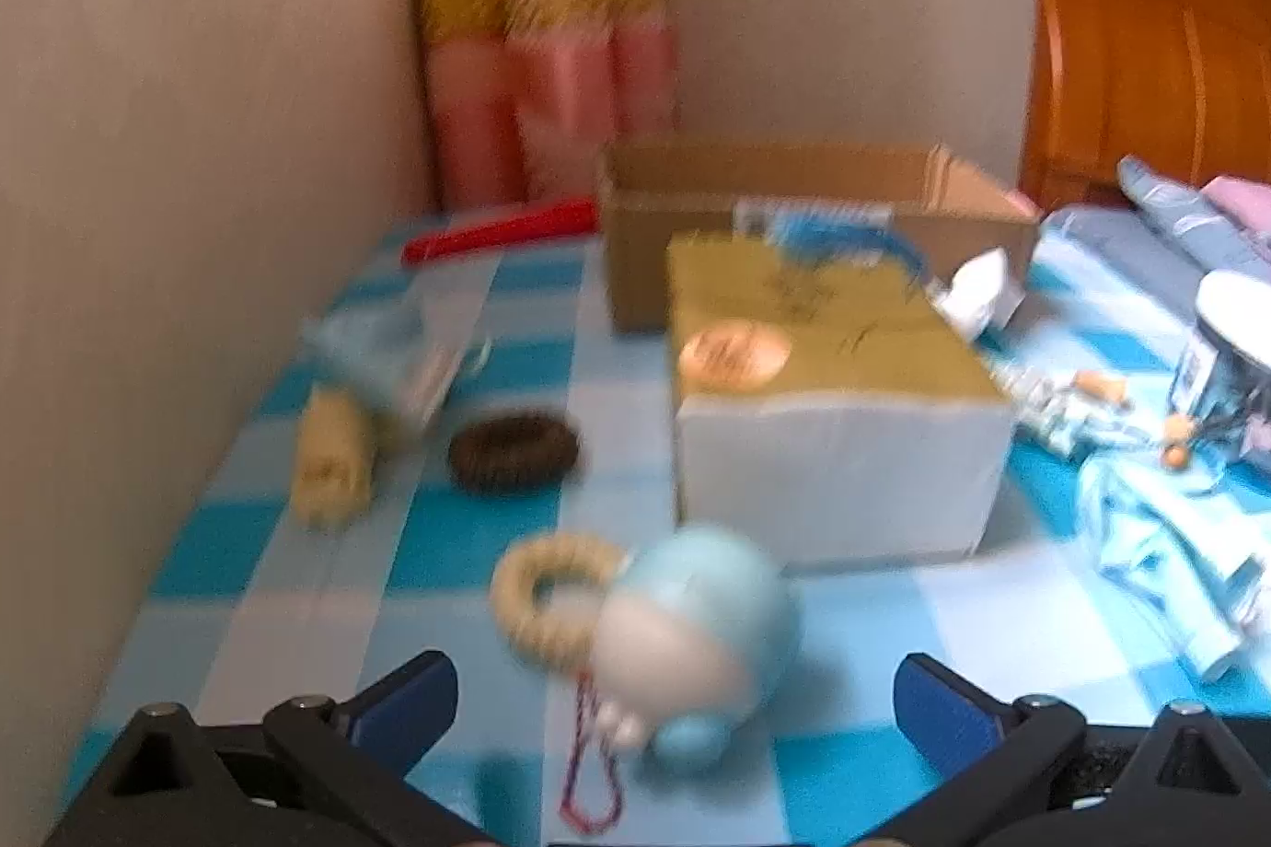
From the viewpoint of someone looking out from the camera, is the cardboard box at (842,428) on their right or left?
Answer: Right.
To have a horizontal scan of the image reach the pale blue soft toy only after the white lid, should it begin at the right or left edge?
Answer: Right.
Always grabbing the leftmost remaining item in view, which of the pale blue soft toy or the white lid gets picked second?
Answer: The white lid.
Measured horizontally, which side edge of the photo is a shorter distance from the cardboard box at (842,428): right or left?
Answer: Right.
